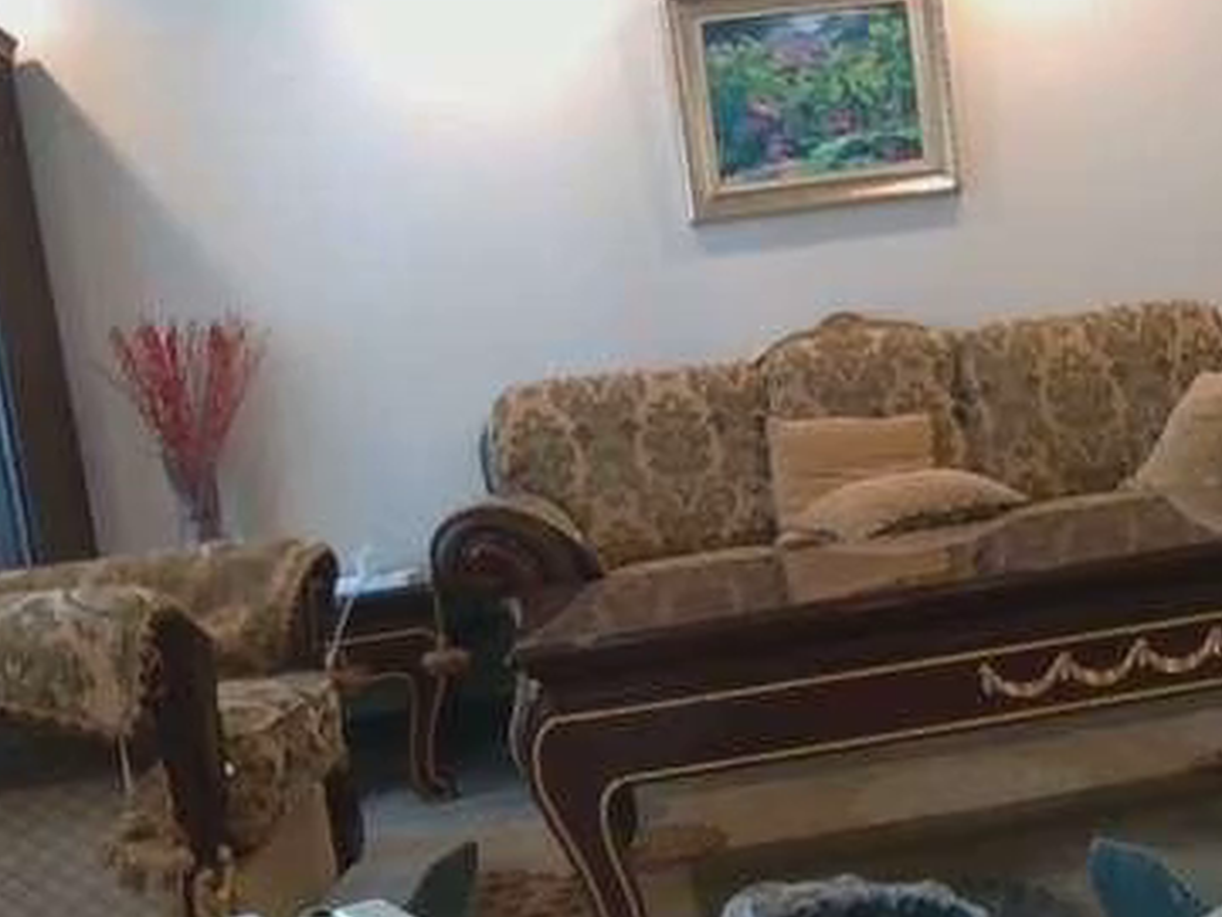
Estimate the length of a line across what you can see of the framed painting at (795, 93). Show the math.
True size ≈ 78.3 cm
Endpoints: (681, 108), (947, 75)
Size in the image = √((947 − 681)² + (108 − 75)²) = 268 px
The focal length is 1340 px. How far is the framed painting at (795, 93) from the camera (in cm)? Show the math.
Depth = focal length × true size ÷ size in the image = 1340 × 78.3 ÷ 268 = 391.5 cm
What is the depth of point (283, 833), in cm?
205.5
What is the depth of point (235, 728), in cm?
182.2
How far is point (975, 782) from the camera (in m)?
2.650
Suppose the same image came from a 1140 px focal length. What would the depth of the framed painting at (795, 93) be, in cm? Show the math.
Depth = focal length × true size ÷ size in the image = 1140 × 78.3 ÷ 268 = 333.1 cm
